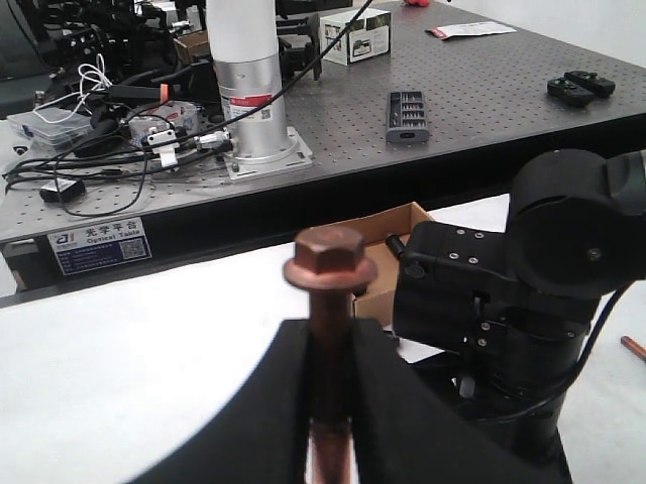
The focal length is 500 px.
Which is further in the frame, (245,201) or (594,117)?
(594,117)

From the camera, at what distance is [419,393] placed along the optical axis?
0.272 ft

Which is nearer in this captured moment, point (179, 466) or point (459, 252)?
point (179, 466)

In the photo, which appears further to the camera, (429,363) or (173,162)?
(173,162)

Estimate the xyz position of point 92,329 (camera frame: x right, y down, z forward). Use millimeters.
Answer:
(-260, 122, 565)

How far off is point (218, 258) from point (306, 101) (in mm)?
430

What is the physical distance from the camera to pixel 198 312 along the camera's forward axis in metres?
0.576

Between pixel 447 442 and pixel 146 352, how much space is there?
51.6 centimetres

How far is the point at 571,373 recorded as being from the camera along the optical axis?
10.75 inches

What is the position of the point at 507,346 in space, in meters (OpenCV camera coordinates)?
(0.101, 0.069, 0.276)

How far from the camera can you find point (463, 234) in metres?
0.297

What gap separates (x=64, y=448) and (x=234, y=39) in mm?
501

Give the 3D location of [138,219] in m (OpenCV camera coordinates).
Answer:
(-0.250, -0.002, 0.677)

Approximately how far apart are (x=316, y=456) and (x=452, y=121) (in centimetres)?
80.2

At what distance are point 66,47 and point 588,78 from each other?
103.6 cm

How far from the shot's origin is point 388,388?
84mm

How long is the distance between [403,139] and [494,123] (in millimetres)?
165

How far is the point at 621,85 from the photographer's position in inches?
36.83

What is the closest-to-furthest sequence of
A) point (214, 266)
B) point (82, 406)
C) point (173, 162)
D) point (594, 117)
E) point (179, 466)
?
point (179, 466) → point (82, 406) → point (214, 266) → point (173, 162) → point (594, 117)

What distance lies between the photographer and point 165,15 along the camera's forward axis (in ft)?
3.879

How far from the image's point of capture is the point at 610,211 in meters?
0.224

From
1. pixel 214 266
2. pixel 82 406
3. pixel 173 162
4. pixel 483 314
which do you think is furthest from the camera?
pixel 173 162

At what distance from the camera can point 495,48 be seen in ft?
3.899
